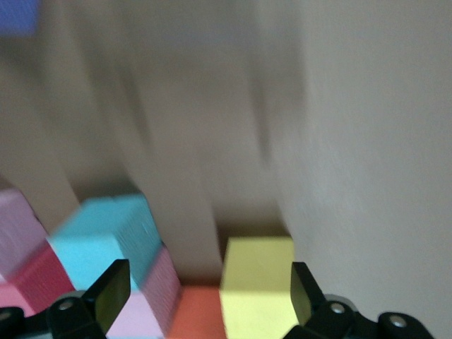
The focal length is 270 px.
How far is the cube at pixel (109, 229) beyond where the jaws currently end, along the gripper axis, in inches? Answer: 2.1in
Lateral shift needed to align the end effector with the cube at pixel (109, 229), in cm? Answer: 8.4cm left
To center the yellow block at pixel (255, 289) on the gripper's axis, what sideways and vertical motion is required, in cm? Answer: 3.0cm right, 2.8cm down
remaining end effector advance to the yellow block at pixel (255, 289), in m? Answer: 0.035m
